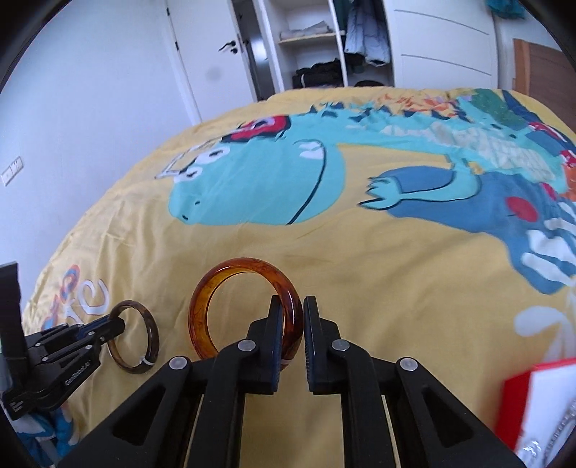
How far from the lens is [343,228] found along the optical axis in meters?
0.221

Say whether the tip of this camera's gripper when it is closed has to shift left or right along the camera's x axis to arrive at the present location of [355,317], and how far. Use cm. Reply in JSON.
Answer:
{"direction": "right", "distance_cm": 4.7}

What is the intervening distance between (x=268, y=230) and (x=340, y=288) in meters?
0.104

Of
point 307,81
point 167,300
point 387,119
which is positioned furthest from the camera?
point 307,81

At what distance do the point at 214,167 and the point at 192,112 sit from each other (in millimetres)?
2039

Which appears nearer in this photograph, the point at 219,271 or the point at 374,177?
the point at 219,271

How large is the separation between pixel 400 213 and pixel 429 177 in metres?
0.097

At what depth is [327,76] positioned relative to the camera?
3.513 ft

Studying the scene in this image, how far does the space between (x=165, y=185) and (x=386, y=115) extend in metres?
0.545

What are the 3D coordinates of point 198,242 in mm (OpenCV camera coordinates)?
(-114, -4, 251)

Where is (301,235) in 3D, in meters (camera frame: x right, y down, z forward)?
(0.009, -0.010, 0.226)

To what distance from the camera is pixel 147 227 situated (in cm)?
30.6

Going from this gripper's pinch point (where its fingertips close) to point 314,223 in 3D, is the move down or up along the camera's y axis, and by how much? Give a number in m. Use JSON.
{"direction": "up", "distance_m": 0.060}

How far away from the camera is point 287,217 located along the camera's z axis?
0.821 ft

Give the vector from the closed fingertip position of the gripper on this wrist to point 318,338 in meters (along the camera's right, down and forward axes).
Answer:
(0.009, 0.000, -0.047)

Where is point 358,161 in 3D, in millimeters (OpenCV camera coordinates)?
(98, -127, 309)

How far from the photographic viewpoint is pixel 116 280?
238mm

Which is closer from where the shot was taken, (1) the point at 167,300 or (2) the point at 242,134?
(1) the point at 167,300

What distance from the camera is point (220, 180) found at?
355 mm

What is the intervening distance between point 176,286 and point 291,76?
1501mm

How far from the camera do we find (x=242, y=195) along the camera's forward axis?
0.304m

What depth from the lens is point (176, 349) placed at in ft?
0.543

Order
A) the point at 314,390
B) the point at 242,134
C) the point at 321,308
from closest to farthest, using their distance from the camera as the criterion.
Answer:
the point at 314,390
the point at 321,308
the point at 242,134

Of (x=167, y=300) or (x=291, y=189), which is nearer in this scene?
(x=167, y=300)

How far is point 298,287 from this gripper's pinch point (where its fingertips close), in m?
0.060

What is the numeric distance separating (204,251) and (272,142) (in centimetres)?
30.0

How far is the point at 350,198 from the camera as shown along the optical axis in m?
0.252
